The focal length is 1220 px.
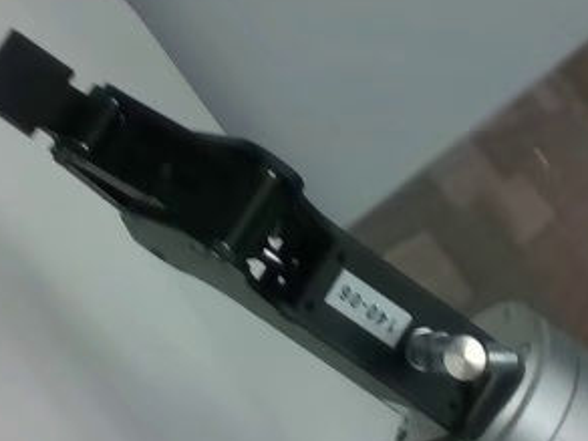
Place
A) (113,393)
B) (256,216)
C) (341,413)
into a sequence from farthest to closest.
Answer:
(341,413)
(113,393)
(256,216)

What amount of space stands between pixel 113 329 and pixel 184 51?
0.268 metres

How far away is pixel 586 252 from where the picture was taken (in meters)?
3.939

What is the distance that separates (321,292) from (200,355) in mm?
195

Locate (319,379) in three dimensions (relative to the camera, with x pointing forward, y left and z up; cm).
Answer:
(56.8, -1.2, -7.4)

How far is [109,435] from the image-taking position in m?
0.414

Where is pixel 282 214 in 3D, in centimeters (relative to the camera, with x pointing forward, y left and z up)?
(31.0, 0.3, 0.2)

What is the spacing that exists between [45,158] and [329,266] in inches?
8.69

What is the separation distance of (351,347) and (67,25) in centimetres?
33.8

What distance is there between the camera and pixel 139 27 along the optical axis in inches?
26.37

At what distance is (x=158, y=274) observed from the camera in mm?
512

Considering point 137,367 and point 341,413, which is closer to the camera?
point 137,367

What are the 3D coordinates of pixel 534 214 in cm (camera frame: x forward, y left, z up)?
(374.9, -72.9, 1.8)

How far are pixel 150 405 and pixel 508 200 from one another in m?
3.252

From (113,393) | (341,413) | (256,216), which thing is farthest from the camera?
(341,413)

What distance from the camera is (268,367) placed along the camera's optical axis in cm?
53.7

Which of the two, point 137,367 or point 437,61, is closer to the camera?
point 137,367

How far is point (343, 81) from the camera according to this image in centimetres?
66.2

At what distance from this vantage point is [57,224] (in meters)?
0.474

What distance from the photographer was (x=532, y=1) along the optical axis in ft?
2.043

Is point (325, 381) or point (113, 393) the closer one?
point (113, 393)

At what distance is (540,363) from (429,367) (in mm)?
29

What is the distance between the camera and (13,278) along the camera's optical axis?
0.428 meters
